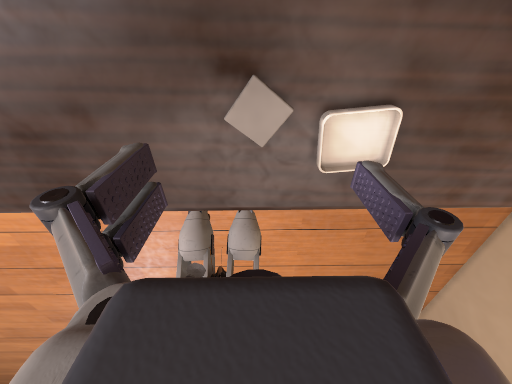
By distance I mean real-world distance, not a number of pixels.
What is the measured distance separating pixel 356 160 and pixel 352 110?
6.2cm

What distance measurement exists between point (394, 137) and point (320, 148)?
73 millimetres

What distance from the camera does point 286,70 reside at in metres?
0.19

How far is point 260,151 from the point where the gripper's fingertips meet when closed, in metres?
0.11

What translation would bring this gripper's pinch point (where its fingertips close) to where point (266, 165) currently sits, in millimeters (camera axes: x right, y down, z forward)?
(12, -20, 113)

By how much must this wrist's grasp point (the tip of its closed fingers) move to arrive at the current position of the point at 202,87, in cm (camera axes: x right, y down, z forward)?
(-5.0, -8.7, 6.5)

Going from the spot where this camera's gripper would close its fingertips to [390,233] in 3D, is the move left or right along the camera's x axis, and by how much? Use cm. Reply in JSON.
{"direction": "right", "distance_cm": 6.2}

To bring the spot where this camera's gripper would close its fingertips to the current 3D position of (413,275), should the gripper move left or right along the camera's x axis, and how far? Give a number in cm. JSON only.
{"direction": "right", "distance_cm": 4.8}

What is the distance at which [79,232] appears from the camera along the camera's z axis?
6.3 centimetres

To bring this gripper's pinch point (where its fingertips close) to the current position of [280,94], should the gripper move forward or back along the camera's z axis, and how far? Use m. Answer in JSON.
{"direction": "forward", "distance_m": 0.069}

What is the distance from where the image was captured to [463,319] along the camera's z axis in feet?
5.37

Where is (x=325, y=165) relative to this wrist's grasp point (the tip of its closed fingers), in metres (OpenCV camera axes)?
(0.079, -0.020, 0.109)

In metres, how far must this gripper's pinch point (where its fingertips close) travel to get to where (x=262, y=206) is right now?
0.15

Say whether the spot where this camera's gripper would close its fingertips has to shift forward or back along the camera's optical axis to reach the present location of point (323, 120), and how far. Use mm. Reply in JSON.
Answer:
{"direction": "forward", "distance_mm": 69}

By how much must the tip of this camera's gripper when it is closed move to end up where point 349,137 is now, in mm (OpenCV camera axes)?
(99, -47, 91)

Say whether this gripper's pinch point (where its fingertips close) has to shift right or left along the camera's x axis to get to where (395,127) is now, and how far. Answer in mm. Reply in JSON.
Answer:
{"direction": "right", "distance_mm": 136}

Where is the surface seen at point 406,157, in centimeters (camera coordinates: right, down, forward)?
(17.0, -3.9, 24.0)

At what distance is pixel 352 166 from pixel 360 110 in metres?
0.06

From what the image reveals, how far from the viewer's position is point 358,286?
0.072ft

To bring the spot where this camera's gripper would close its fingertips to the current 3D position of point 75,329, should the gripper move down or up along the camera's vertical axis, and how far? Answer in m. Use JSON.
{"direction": "down", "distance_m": 0.036}
